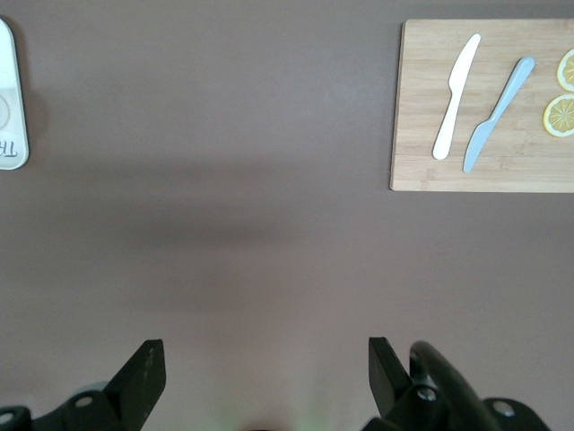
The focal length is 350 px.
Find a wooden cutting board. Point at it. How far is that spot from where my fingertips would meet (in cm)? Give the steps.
Where the fingertips would meet: pixel (266, 343), depth ≈ 16.4 cm
Wooden cutting board: pixel (421, 135), depth ≈ 51.3 cm
Ahead = object depth - fingertip depth = 51.3 - 16.4 = 34.9 cm
Right of the fingertips ≈ 20.7 cm
Down from the fingertips ≈ -18.1 cm
Total distance = √(ahead² + right² + down²) = √(34.9² + 20.7² + (-18.1)²) = 44.4 cm
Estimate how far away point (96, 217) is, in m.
0.56
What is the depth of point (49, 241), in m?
0.58
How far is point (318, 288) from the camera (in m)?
0.59
